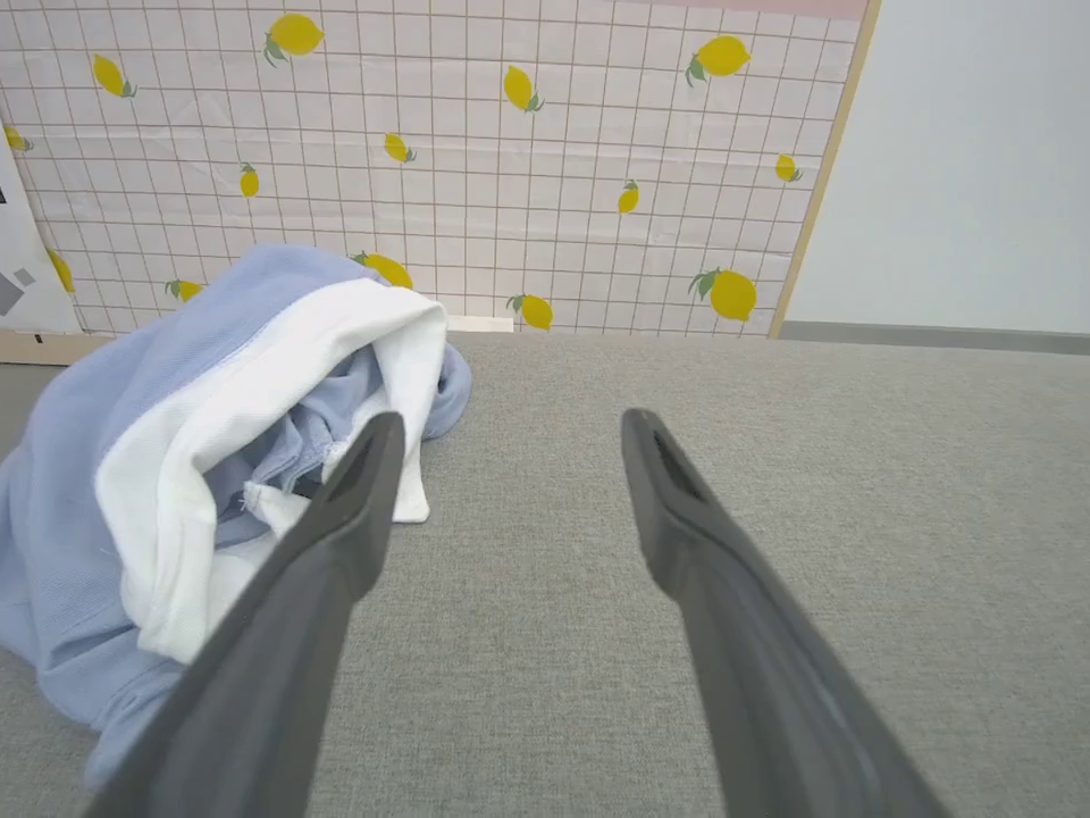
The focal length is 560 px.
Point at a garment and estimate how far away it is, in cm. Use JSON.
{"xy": [115, 532], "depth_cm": 18.4}
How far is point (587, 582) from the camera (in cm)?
23.0
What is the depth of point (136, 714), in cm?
16.8
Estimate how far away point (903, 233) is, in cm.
102.0
